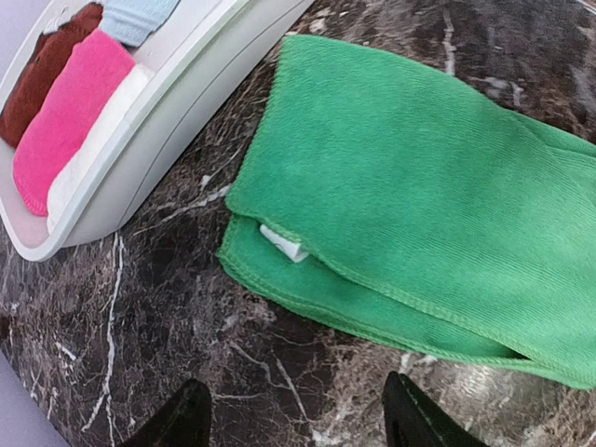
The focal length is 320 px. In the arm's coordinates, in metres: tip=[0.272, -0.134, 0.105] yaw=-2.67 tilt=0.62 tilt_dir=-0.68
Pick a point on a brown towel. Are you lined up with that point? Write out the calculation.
Brown towel: pixel (47, 64)
Where the gripper would land if it went straight down: (341, 336)
Gap right in the picture ≈ -0.250 m
Gap up in the picture ≈ 0.229 m
Picture right, in the arm's axes = (cos(yaw), sin(yaw)) = (cos(-2.67), sin(-2.67)) = (-0.891, -0.454)
Picture up, in the arm's axes = (-sin(yaw), cos(yaw)) = (0.454, -0.891)
Move = gap right × picture right + gap up × picture up = -0.250 × (-0.891, -0.454) + 0.229 × (0.454, -0.891) = (0.327, -0.091) m
Target = tip + move = (0.272, -0.134) + (0.327, -0.091) = (0.599, -0.225) m
Length of the move = √(0.327² + (-0.091)²) = 0.339 m
Lined up (within 0.02 m)? 0.339 ≥ 0.02, so no
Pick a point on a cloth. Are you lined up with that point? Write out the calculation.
Cloth: pixel (440, 209)
Where the gripper would land if it went straight down: (341, 336)
Gap right in the picture ≈ 0.058 m
Gap up in the picture ≈ 0.069 m
Picture right, in the arm's axes = (cos(yaw), sin(yaw)) = (cos(-2.67), sin(-2.67)) = (-0.891, -0.454)
Picture up, in the arm's axes = (-sin(yaw), cos(yaw)) = (0.454, -0.891)
Move = gap right × picture right + gap up × picture up = 0.058 × (-0.891, -0.454) + 0.069 × (0.454, -0.891) = (-0.020, -0.088) m
Target = tip + move = (0.272, -0.134) + (-0.020, -0.088) = (0.252, -0.222) m
Length of the move = √((-0.020)² + (-0.088)²) = 0.090 m
Lined up (within 0.02 m)? 0.090 ≥ 0.02, so no
